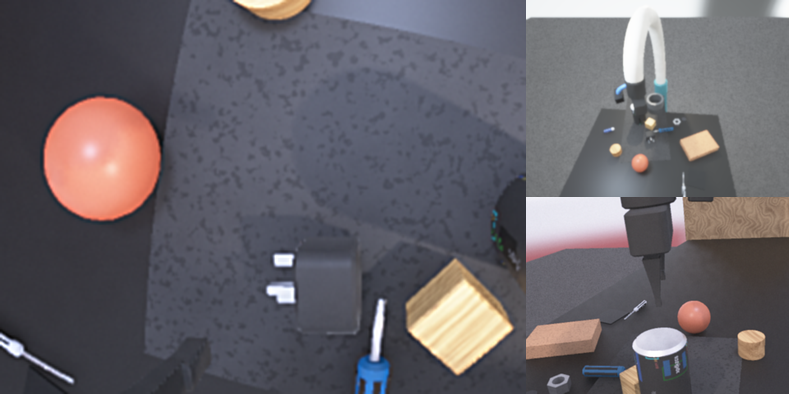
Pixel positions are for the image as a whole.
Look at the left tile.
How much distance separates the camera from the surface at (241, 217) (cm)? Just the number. 29.0
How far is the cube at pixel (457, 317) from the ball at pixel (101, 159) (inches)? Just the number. 7.6
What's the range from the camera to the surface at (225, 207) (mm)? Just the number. 291
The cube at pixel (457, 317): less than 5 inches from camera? no
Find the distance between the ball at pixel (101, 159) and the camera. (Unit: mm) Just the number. 238
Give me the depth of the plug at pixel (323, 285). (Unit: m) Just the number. 0.241
